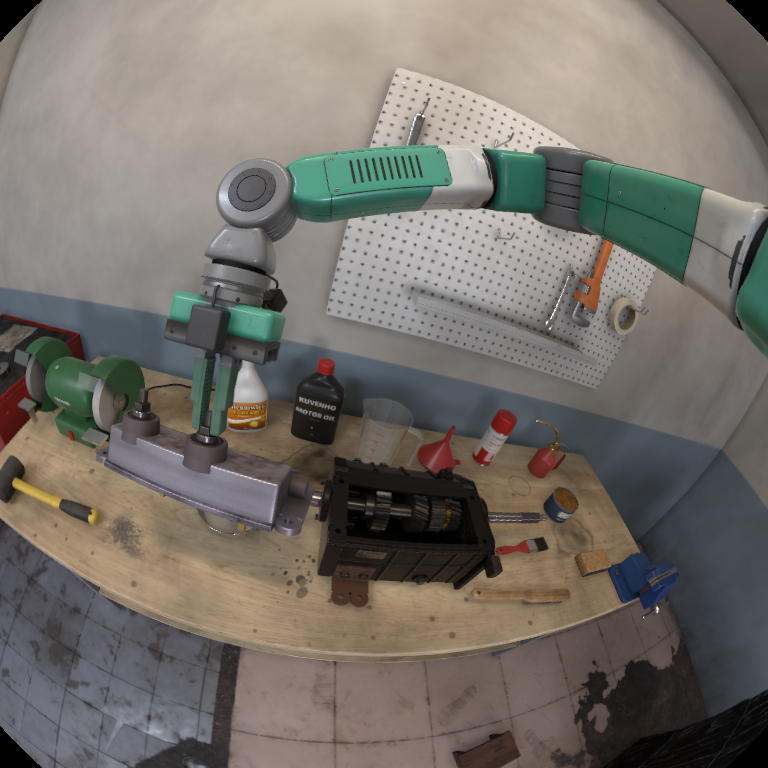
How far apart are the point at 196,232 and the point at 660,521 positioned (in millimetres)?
3394

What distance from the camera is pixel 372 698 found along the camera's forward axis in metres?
0.80

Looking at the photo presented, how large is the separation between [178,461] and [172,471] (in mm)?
15

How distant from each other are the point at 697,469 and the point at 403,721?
2.45 meters

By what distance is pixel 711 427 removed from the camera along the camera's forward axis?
1140 millimetres

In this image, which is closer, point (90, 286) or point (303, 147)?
point (303, 147)

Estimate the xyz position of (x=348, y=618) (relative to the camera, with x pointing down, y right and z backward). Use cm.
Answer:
(40.7, -6.2, -42.8)

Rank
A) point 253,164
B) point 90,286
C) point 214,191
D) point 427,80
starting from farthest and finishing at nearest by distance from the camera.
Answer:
point 90,286 → point 214,191 → point 427,80 → point 253,164

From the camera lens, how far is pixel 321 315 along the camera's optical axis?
2.465 ft

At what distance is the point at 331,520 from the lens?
430 mm

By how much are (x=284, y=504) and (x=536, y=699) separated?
171.6 centimetres

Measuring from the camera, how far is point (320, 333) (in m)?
0.78

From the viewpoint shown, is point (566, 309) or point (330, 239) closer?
point (330, 239)

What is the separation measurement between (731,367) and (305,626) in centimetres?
213.0

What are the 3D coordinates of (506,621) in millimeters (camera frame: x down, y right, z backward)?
(485, 250, -468)

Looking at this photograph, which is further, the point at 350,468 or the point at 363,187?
the point at 350,468

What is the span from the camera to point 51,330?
2.168 feet

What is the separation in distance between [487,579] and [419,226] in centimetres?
78.9

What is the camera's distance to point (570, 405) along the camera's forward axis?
94.7 cm

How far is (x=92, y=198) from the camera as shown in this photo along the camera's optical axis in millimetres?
488

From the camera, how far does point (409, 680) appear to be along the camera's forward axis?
2.936ft

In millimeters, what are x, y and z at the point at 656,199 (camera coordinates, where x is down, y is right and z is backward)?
(-135, 200, -135)

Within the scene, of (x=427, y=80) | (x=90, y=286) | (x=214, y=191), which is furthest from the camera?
(x=90, y=286)
